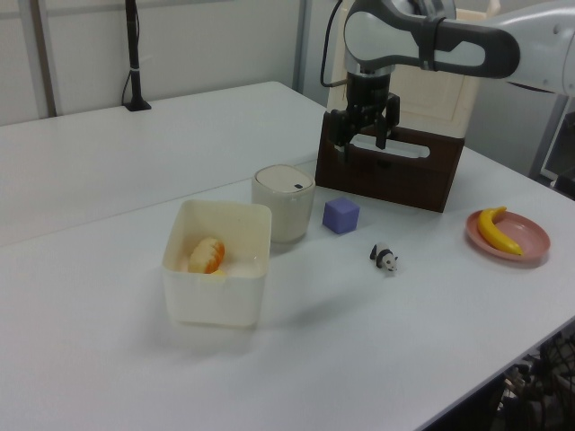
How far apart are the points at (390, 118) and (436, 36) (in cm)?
35.3
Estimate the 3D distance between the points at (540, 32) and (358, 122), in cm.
38.0
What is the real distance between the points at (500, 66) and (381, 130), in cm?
39.2
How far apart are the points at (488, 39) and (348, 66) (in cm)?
30.7
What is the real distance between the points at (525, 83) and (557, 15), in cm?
8.2
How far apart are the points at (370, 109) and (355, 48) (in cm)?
21.7
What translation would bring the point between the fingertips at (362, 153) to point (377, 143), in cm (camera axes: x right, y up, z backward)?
3.2, 2.1, -1.9
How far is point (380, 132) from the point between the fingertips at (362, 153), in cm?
5.2
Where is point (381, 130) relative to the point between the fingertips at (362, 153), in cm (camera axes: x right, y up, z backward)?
3.6, 4.2, 0.1
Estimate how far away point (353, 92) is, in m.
0.94
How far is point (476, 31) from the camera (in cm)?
65.5
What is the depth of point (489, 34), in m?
0.65
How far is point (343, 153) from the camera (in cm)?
100.3
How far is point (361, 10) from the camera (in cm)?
74.7
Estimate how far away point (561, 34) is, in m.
0.62
